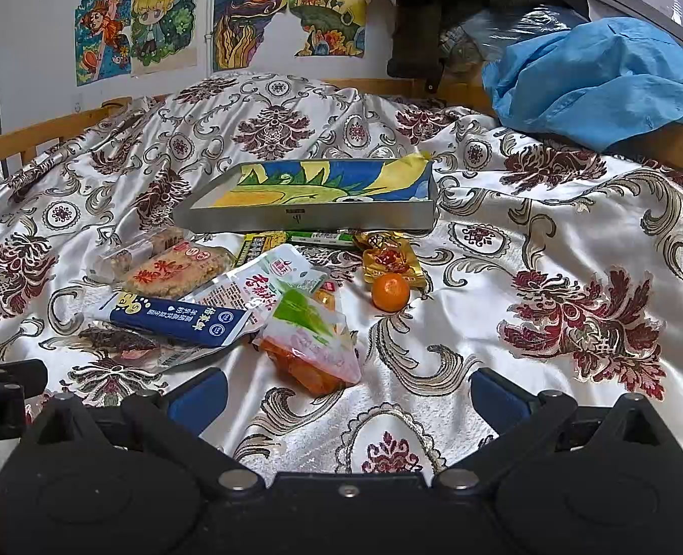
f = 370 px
what is distance of the gold wrapper near 388,256 to the camera
Tell me briefly. Answer: Close to 15.1 inches.
what is distance of the surface at 246,47 to the camera
Tell me briefly. Answer: Close to 43.1 inches.
what is distance of the tray near 305,216 to the camera
Tell me briefly. Answer: Close to 18.0 inches.
what is distance of the orange-filled bag near 312,341 to the camera
Tell me briefly. Answer: Close to 8.8 inches.
what is distance of the bedspread near 546,236 to the camera
Tell me briefly. Answer: Close to 14.1 inches.
what is distance of the mandarin near 390,292 to the camera
Tell me briefly. Answer: Close to 12.7 inches.
What is the depth value of the surface at 565,102? Answer in a sentence. Answer: I'd say 18.4 inches.
If you measured straight from the surface at 76,169 to the orange-filled bag near 312,341 with a ruler, what would you get? Answer in a sentence. Answer: I get 27.0 inches.
